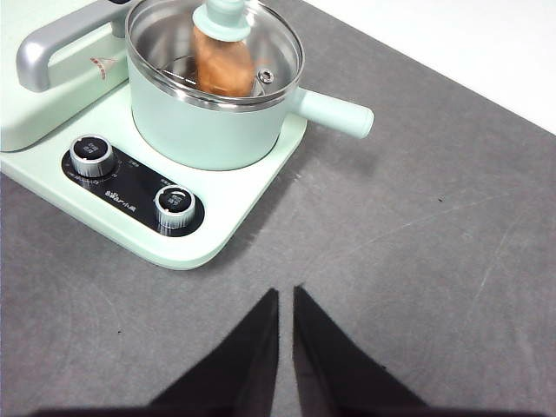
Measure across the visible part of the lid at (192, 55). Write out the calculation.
Actual size ≈ 15.0 cm
Endpoints: (129, 55), (303, 55)
Size in pixels = 303 − 129 = 174 px
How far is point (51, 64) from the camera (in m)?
0.341
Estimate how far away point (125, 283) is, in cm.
35.6
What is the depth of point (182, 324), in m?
0.350
